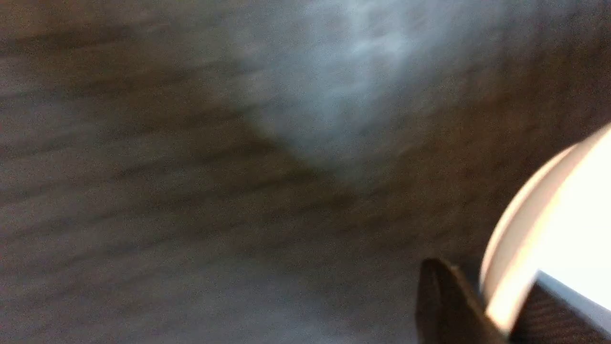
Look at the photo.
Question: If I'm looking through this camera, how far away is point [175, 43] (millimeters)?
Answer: That's 98 mm.

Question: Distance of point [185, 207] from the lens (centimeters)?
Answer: The depth is 11.8 cm.

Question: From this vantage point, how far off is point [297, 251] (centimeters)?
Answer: Roughly 13.3 cm from the viewpoint.

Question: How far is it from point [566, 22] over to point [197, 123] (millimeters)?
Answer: About 105 mm.

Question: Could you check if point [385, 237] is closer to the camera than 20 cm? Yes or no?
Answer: Yes

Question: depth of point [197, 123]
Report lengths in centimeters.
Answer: Estimated at 10.9 cm.

